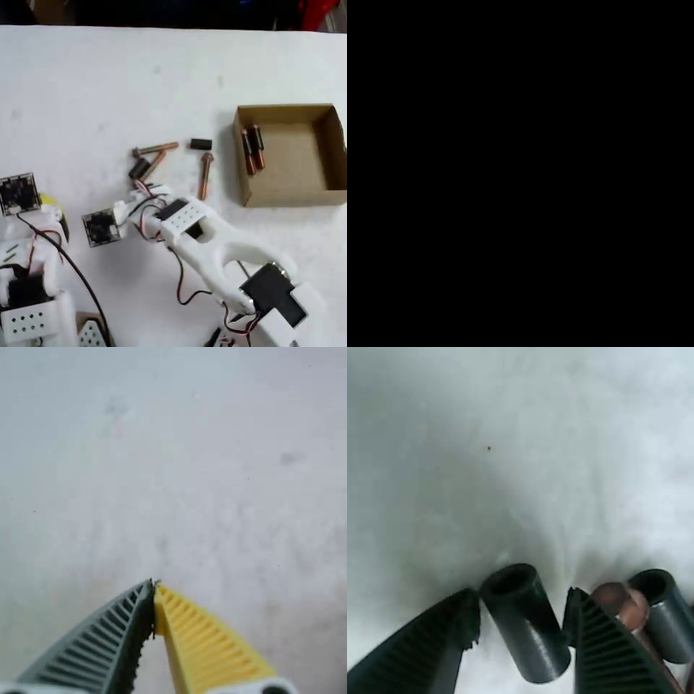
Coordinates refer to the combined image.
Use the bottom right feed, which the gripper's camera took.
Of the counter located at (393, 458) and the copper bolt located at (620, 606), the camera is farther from the copper bolt.
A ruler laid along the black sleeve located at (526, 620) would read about 1.6 in.
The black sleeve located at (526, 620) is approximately 0.7 in in width.
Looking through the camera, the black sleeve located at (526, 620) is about 4.8 in away.
